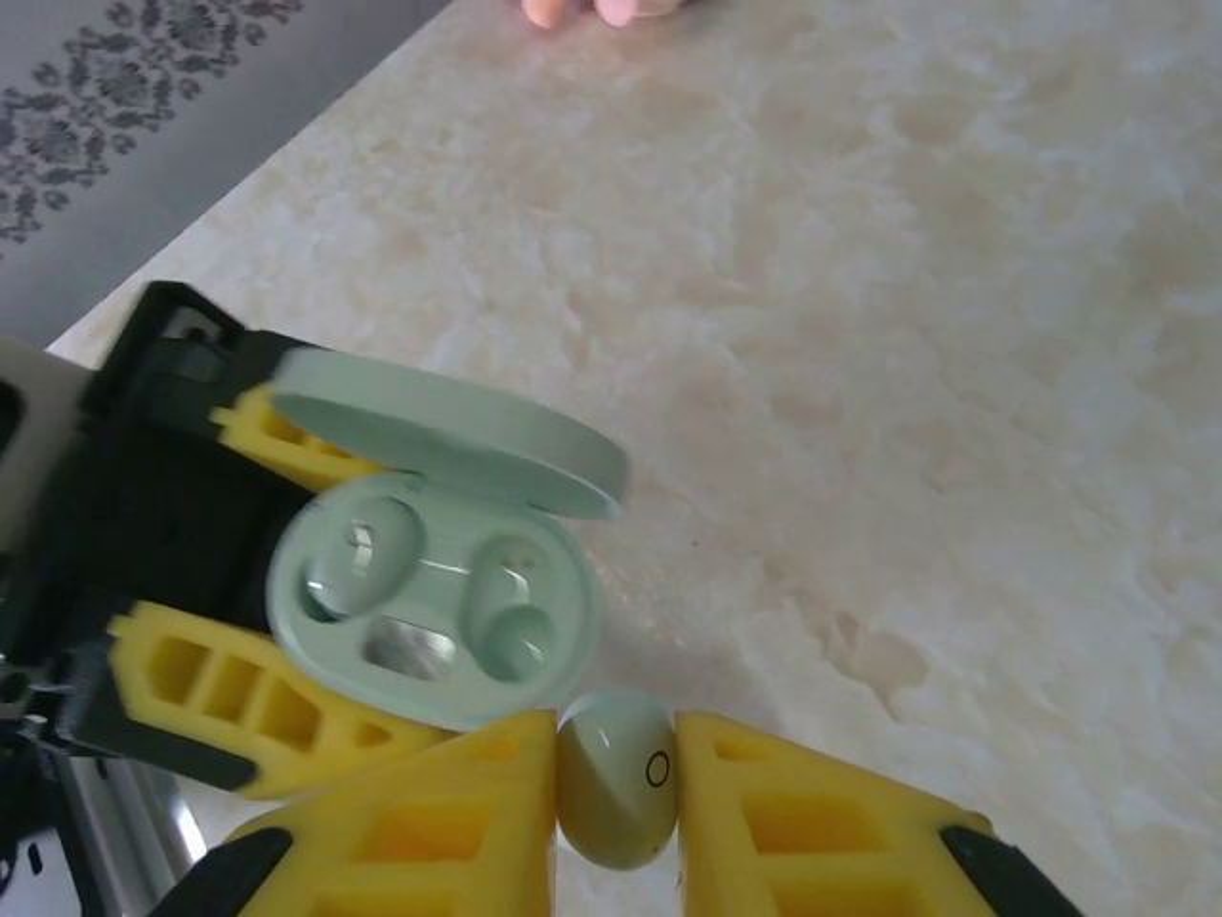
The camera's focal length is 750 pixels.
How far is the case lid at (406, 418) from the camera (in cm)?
11.4
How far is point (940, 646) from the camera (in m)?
0.290
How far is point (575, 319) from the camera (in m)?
0.400
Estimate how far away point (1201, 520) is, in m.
0.281
